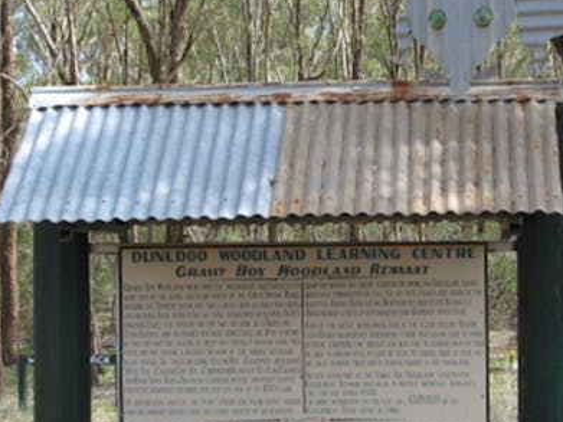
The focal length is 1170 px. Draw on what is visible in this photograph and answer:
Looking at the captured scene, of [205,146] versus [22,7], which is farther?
[22,7]

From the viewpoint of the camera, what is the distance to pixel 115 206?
5.05 meters

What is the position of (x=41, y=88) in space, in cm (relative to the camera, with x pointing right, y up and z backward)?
(-114, 58, -564)

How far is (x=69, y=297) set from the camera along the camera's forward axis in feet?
17.7

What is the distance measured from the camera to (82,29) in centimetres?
2941

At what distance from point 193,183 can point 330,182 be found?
593 mm

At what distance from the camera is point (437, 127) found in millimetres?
5249

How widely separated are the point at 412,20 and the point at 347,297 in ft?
4.23

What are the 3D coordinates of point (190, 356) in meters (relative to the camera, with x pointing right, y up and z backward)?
(-0.41, -0.67, -5.39)

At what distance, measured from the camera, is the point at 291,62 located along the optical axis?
3802cm

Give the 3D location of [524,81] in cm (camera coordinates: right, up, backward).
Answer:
(111, 59, -531)

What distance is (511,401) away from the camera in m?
12.8

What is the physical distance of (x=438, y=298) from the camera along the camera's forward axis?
5.26 metres

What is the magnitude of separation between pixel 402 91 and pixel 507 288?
20.0 meters

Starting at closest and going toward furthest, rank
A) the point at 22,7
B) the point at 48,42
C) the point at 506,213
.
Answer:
the point at 506,213
the point at 48,42
the point at 22,7

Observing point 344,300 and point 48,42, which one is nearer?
point 344,300

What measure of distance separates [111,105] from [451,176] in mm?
1662

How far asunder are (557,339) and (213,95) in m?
1.95

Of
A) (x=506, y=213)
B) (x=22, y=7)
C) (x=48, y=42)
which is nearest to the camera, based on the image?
(x=506, y=213)

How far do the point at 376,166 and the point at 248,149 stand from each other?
0.59 meters

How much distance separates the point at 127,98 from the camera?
556 cm

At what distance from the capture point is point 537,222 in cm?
511

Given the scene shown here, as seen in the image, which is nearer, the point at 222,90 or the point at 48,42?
the point at 222,90
